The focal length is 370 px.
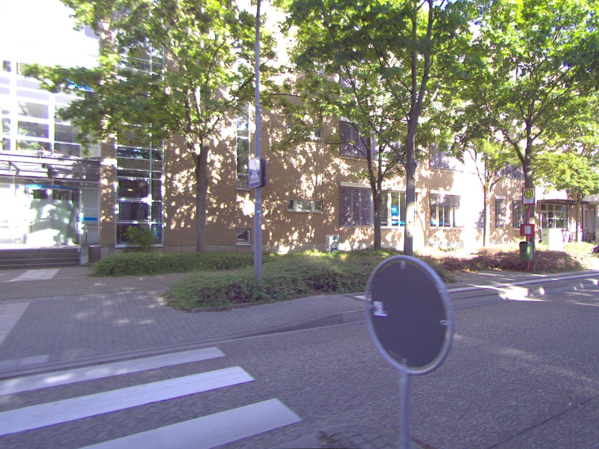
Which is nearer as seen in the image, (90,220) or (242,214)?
(242,214)

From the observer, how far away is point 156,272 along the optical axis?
11.6 m

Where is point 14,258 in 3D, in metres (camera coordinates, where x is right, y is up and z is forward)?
(-10.22, -1.18, 13.90)

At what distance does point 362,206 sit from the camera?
76.0ft

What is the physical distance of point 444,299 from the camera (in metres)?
7.88

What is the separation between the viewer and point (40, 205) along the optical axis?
60.0 ft

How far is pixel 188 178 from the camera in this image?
17.0 m

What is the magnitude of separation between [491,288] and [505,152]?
49.1 ft

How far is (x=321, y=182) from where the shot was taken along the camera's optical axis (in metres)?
21.0

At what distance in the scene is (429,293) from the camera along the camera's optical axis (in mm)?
8098

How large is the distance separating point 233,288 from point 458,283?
598 cm

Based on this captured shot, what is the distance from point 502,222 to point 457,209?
3975mm

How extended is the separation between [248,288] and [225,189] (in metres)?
10.9

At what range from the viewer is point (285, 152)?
1997 centimetres

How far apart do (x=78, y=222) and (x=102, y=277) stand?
36.1 ft

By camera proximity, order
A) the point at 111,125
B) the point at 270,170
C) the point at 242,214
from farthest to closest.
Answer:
1. the point at 270,170
2. the point at 242,214
3. the point at 111,125

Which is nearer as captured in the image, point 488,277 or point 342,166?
point 488,277

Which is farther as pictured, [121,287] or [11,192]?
[11,192]

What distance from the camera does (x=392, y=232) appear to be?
23.5m

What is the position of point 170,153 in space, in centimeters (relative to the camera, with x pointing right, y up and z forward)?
(-567, 299, 1668)

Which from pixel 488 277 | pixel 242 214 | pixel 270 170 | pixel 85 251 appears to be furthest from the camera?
pixel 270 170

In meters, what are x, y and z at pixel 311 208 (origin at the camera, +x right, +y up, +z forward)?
(0.67, 0.88, 20.77)

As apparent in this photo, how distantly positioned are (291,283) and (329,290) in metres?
0.90
